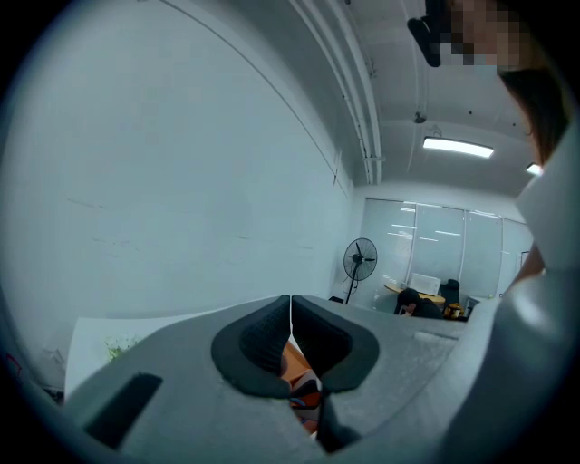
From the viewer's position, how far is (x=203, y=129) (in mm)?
474

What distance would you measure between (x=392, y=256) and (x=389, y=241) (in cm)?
32.0

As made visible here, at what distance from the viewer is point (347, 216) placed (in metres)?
2.73

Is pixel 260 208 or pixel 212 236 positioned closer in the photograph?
pixel 212 236

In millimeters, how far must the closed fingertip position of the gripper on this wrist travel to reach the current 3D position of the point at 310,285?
1714

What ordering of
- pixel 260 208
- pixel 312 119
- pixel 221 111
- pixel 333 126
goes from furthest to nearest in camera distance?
1. pixel 333 126
2. pixel 312 119
3. pixel 260 208
4. pixel 221 111

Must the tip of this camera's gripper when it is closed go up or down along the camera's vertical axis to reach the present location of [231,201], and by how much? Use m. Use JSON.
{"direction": "up", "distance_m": 0.205}

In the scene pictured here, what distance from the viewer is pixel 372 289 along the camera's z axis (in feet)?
7.96

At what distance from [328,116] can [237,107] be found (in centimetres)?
151.5

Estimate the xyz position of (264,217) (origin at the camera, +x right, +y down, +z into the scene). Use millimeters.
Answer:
(-172, -83, 885)

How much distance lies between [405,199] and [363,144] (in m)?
1.60

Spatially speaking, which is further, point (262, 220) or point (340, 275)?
point (340, 275)

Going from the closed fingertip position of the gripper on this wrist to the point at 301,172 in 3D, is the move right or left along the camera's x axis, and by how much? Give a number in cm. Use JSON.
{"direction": "right", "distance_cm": 9.0}

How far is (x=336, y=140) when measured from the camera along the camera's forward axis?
179.1 centimetres

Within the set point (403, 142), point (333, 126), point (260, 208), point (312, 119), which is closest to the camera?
point (260, 208)

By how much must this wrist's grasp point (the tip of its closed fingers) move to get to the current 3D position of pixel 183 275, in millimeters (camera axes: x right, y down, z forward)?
(-493, 154, 402)

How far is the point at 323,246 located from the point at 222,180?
1505mm

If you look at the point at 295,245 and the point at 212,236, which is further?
the point at 295,245

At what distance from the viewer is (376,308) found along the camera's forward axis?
2.30 m

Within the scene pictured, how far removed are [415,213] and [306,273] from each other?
258.9 centimetres

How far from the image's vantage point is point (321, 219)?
1644 millimetres

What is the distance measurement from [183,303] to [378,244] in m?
3.08

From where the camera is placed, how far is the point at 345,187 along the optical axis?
92.99 inches

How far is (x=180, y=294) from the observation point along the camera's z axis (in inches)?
19.72

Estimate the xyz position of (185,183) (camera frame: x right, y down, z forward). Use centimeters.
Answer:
(-44.1, -19.8, 47.6)

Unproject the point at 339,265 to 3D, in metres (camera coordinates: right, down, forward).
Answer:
(1.039, 0.754, 2.752)

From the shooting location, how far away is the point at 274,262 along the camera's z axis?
40.44 inches
